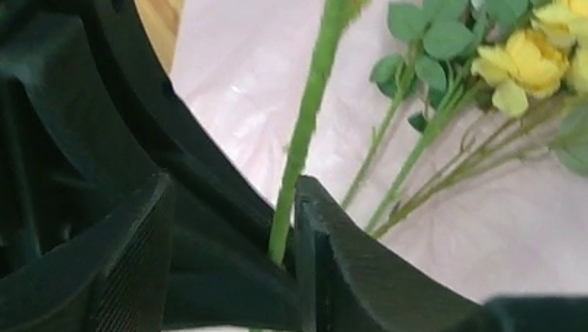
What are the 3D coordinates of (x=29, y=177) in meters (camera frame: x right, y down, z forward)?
(-0.062, 0.003, 0.144)

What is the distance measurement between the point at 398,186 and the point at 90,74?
391mm

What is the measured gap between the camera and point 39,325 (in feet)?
0.206

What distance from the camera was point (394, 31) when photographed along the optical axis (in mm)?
523

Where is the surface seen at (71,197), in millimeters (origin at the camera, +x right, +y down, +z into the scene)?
(-58, 8, 161)

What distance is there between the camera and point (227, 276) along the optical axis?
182 mm

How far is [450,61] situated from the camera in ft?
1.652

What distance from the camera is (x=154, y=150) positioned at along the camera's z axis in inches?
6.65

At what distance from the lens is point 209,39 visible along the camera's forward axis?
2.055 feet

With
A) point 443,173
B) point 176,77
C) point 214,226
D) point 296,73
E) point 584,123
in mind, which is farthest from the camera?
point 176,77

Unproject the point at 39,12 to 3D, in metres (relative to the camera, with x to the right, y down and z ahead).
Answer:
(-0.059, -0.035, 0.138)

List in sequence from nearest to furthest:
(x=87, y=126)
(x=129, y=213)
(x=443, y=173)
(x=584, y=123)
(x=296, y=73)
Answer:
(x=129, y=213) < (x=87, y=126) < (x=584, y=123) < (x=443, y=173) < (x=296, y=73)

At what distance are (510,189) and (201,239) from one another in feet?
1.196

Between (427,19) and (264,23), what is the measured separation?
169 millimetres

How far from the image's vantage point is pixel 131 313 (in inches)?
4.04

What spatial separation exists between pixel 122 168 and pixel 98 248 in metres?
0.057

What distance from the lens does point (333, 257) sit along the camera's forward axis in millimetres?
95

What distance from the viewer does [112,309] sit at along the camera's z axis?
0.089 m

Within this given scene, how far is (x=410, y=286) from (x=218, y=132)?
20.44 inches

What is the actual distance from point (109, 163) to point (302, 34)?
461mm

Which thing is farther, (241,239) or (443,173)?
(443,173)

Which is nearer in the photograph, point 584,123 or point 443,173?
point 584,123

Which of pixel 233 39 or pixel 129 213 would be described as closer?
pixel 129 213
